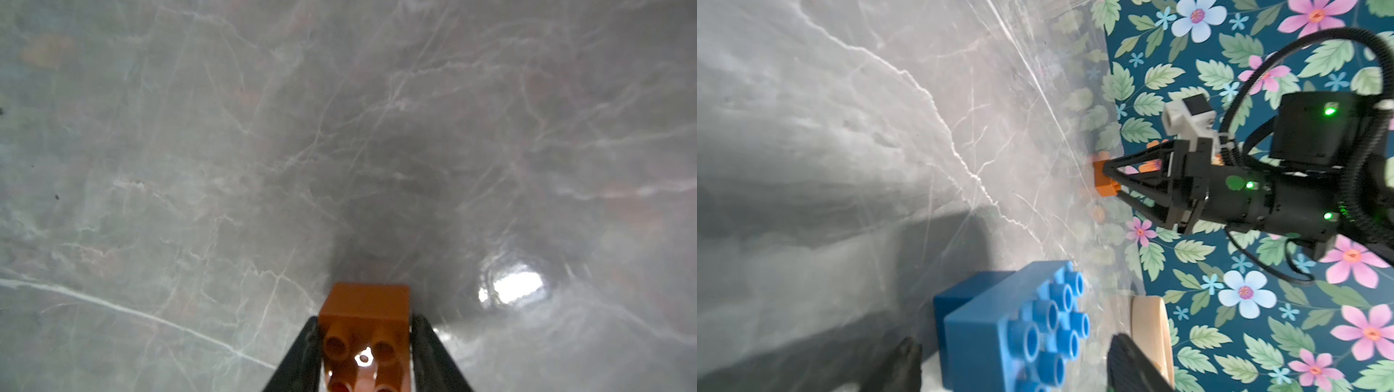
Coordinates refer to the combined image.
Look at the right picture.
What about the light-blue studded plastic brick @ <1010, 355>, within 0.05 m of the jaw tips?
yes
